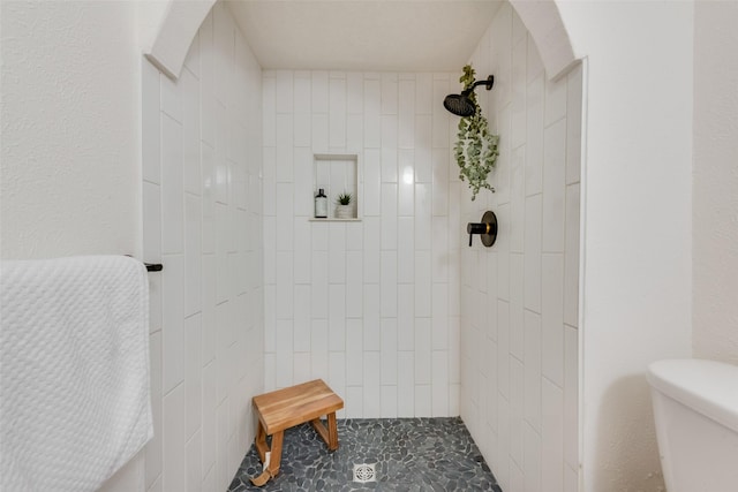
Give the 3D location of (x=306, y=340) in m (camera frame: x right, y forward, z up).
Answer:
(-0.37, 1.78, -0.55)

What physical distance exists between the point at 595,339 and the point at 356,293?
1189 mm

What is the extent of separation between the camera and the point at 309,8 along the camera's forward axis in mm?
1281

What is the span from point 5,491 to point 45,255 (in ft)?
1.20

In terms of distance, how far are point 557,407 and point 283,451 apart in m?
1.31

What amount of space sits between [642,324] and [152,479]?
139cm

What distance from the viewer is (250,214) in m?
1.57

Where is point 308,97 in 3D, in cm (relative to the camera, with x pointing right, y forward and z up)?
(-35, 175, 86)

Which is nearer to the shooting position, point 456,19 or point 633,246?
point 633,246

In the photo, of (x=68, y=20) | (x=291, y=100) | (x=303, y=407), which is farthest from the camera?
(x=291, y=100)

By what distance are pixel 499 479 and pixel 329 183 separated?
1.73 m

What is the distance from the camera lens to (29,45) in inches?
21.3

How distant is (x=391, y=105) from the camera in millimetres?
1765

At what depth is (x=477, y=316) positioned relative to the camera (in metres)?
1.53

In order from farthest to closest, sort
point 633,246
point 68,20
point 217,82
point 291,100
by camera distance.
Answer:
1. point 291,100
2. point 217,82
3. point 633,246
4. point 68,20

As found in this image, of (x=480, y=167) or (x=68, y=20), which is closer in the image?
(x=68, y=20)

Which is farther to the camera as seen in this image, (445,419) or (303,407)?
(445,419)

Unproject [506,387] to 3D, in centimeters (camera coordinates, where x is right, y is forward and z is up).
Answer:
(56, 123, -57)

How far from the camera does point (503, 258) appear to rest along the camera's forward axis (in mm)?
1258

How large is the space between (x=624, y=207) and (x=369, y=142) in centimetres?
127

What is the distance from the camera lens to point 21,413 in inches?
17.4

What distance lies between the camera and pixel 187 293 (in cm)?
100

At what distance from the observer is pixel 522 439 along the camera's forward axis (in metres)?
1.11
